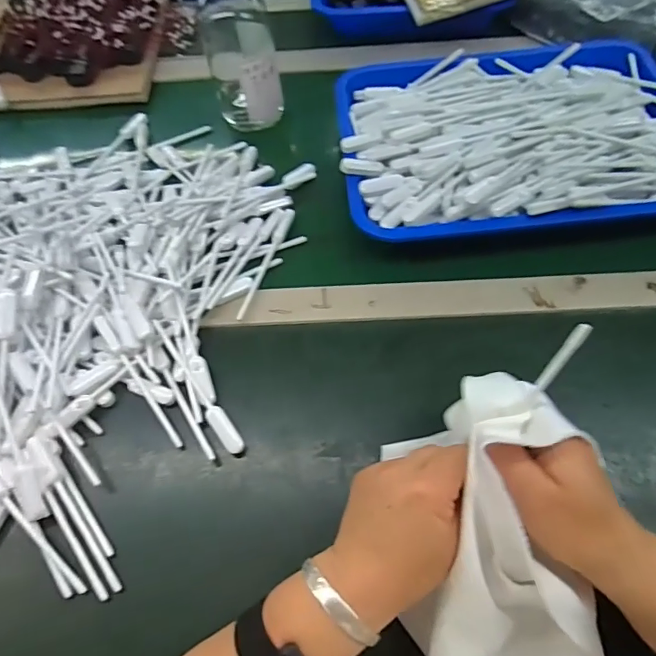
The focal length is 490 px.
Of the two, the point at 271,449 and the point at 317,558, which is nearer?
the point at 317,558

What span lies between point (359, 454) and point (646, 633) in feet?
0.717

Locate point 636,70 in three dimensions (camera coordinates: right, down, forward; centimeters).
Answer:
(35.3, -29.4, 55.7)

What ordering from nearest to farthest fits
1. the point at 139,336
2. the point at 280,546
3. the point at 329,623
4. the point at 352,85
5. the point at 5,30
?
the point at 329,623, the point at 280,546, the point at 139,336, the point at 352,85, the point at 5,30

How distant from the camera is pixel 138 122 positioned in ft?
2.039

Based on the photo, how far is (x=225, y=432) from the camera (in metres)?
0.402

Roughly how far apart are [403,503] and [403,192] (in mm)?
308

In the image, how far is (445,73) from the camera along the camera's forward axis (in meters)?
0.561

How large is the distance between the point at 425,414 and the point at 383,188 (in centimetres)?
22.1

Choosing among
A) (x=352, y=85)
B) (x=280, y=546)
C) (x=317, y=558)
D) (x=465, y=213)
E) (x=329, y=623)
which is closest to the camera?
(x=329, y=623)

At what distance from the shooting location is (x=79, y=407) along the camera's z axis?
1.375 ft

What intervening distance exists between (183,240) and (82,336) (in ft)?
0.424

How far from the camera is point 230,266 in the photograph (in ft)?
1.586

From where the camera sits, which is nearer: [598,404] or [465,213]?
[598,404]

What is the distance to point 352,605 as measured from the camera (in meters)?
0.268

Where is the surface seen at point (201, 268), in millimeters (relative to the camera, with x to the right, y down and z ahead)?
(-122, -57, 479)

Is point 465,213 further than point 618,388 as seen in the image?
Yes

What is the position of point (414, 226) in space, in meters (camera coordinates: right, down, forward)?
(0.084, -0.098, 0.471)

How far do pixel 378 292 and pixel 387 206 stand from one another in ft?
0.279

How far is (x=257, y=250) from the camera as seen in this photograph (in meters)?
0.498

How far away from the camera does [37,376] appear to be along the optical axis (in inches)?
16.38

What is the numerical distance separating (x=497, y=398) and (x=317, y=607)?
16.6 centimetres

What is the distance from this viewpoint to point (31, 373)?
16.45 inches
